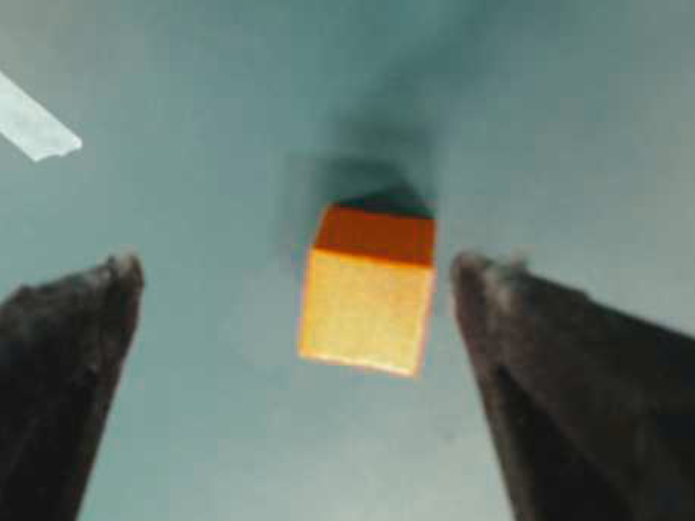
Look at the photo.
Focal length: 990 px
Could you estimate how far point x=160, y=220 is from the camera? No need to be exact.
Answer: about 20 cm
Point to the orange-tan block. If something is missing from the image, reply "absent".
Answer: x=366, y=290
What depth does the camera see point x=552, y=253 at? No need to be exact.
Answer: about 20 cm
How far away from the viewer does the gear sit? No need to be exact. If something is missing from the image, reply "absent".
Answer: absent
